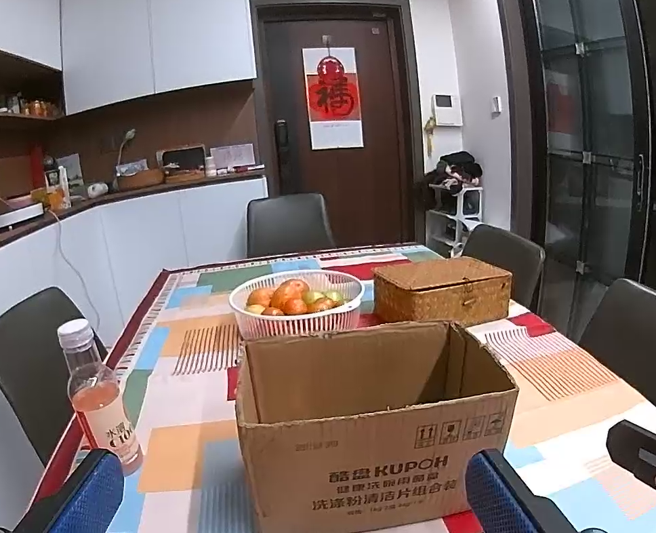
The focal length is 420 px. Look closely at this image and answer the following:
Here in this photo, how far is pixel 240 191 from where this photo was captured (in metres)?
2.085

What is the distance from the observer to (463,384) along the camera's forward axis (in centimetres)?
42.5

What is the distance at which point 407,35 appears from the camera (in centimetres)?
231.4

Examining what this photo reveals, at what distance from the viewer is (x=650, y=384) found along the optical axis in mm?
561

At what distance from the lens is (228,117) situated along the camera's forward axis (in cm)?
224.3

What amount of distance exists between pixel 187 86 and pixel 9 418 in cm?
168.3

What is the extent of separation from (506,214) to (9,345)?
225.9cm

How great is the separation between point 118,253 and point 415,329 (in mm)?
1987

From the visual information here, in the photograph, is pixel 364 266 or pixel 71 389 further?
pixel 364 266

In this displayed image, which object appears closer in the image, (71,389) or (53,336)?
(71,389)

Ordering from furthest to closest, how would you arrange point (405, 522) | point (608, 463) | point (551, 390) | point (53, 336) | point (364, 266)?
point (364, 266) → point (53, 336) → point (551, 390) → point (608, 463) → point (405, 522)

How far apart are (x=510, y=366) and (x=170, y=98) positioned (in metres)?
2.191

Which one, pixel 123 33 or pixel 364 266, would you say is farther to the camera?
pixel 123 33

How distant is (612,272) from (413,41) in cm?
176.9

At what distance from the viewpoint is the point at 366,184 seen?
2.709 m

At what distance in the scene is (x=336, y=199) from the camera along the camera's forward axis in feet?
8.831

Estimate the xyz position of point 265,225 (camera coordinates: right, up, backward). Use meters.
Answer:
(-0.281, 0.191, -1.897)

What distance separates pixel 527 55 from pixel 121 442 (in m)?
2.293

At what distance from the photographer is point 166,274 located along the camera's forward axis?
1282mm

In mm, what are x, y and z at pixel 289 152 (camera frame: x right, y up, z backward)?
(-229, 722, -2552)

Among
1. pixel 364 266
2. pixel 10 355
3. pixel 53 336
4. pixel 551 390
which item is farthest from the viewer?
pixel 364 266

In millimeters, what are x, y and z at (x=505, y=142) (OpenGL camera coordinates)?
(957, 692, -2046)

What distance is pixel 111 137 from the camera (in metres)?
2.119
